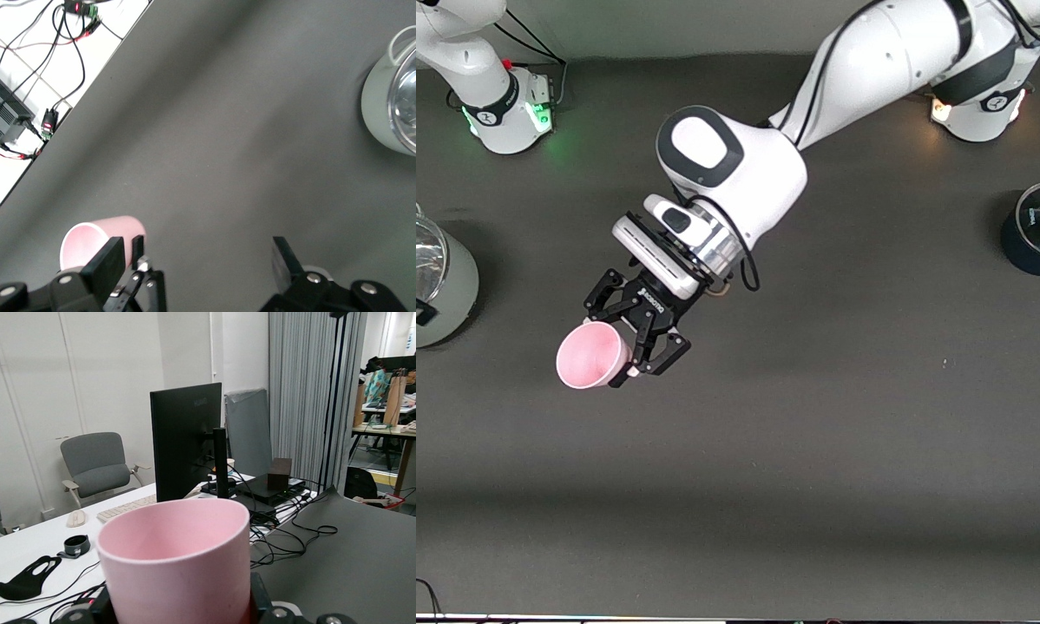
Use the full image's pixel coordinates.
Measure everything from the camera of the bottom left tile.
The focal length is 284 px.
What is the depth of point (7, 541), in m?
0.964
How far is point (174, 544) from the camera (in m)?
0.157
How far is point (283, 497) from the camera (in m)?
1.112
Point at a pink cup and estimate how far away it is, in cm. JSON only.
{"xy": [177, 586], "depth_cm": 9.6}
